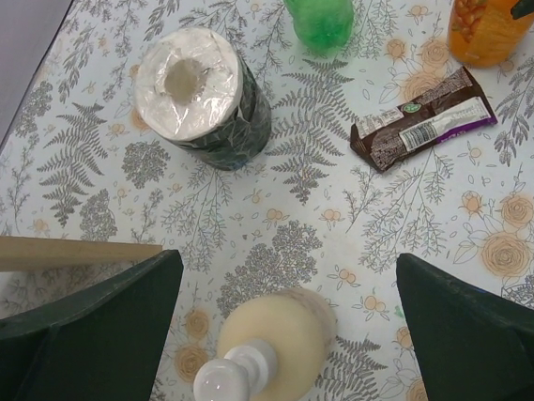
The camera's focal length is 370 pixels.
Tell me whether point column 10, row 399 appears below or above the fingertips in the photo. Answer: below
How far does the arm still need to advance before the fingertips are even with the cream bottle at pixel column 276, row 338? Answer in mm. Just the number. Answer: 11
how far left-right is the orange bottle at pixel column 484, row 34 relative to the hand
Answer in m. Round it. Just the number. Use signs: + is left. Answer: -0.16
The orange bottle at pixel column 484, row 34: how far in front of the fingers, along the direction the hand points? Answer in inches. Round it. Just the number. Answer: 9
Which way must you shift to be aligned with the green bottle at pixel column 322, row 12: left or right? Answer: right
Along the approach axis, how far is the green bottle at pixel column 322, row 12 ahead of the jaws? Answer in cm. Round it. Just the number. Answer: 26
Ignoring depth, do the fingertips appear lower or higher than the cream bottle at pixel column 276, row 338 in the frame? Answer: higher
